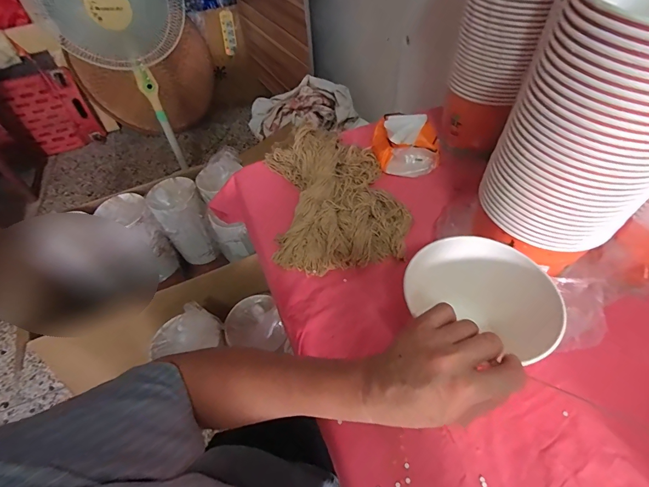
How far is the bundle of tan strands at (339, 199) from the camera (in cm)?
64.7
